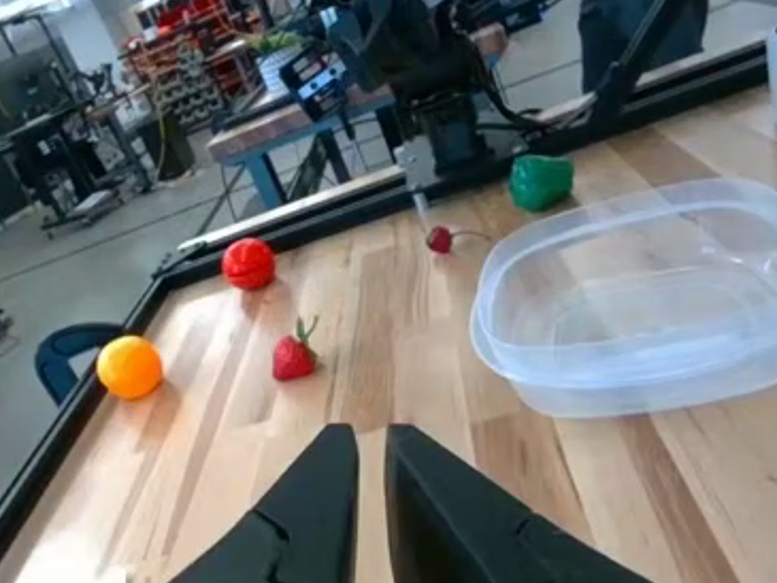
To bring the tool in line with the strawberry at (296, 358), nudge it left.
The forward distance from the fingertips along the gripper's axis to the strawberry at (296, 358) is 36.6 cm.
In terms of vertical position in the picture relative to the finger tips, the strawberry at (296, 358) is further up.
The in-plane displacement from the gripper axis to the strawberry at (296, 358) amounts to 2.7 cm to the left and 12.6 cm down.
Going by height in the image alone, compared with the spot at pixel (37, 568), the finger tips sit higher.
